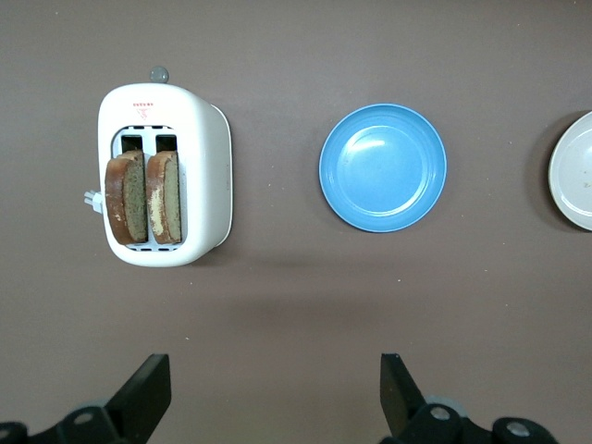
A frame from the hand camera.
Operator: how far away is the point at column 552, row 405 from the camera in this shot
Round it.
Robot: around 0.63 m
Operator: Does the point at column 234, row 395 appear deeper in the image than the point at column 167, row 27? True or false?
Robot: true
Operator: Please tell me the depth of the point at column 314, row 407 as seen from the camera. Round it.
Robot: around 0.64 m
Operator: Estimate the camera's range to the point at column 435, row 129. Round it.
Robot: around 0.54 m
Operator: How far back from the lens is the point at column 529, row 138? Round it.
Robot: around 0.56 m
Operator: Depth estimate for the point at column 354, row 125, please. Round it.
Robot: around 0.55 m
Operator: The point at column 314, row 407 from the point at column 354, row 125, distance? Round it.
Robot: around 0.49 m
